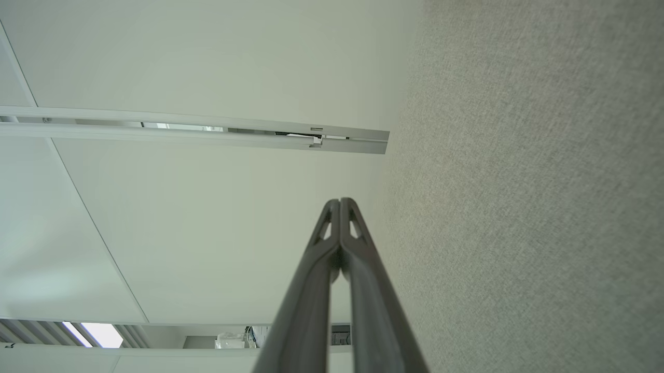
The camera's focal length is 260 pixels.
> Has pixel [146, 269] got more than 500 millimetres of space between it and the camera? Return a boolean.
true
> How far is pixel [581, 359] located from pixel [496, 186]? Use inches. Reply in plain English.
The distance separating pixel [581, 359] and pixel [496, 186] is roughly 4.2 inches.
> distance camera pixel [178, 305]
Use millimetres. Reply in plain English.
Pixel [178, 305] lies at roughly 1164 millimetres from the camera.
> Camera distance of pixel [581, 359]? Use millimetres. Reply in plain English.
Looking through the camera, pixel [581, 359] is about 124 millimetres away.
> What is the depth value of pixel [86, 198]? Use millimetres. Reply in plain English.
The z-distance from the camera to pixel [86, 198] is 835 millimetres.
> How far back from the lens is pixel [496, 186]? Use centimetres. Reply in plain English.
The range from the camera to pixel [496, 186] is 18.2 centimetres.
